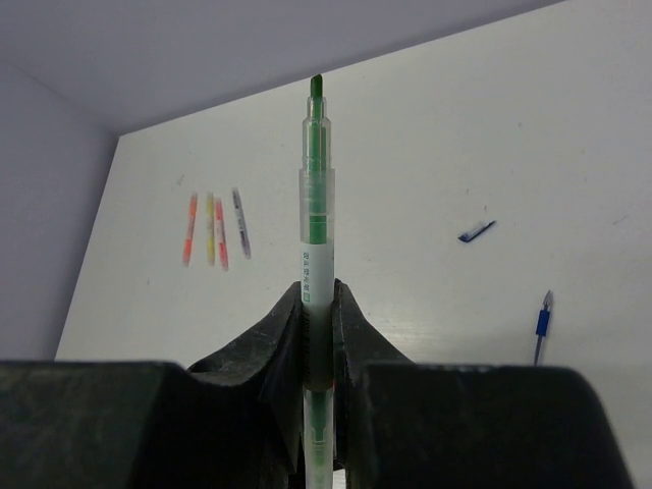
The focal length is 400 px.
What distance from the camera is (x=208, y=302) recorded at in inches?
26.79

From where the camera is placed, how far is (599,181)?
485mm

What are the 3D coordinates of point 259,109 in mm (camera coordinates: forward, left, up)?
(800, 150, 266)

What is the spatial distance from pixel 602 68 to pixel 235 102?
0.65m

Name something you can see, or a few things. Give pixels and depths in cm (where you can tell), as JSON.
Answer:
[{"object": "dark blue cap", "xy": [476, 231], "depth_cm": 52.8}, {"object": "green-clear pen", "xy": [317, 194]}]

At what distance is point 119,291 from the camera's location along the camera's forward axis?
78.6 centimetres

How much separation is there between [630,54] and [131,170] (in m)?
0.94

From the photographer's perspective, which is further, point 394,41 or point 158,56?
point 158,56

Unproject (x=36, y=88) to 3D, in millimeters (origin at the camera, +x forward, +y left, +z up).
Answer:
(848, 638, 330)

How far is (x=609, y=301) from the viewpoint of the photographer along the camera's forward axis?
438mm

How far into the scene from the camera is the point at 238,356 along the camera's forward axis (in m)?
0.08

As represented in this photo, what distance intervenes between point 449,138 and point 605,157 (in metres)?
0.20

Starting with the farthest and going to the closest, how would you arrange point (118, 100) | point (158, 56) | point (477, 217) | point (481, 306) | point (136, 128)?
point (136, 128) → point (118, 100) → point (158, 56) → point (477, 217) → point (481, 306)

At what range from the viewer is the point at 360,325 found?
0.328ft

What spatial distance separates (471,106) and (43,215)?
864 millimetres

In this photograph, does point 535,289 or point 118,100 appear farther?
point 118,100

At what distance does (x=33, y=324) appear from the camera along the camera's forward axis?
2.602 ft

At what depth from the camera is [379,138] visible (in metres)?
0.65
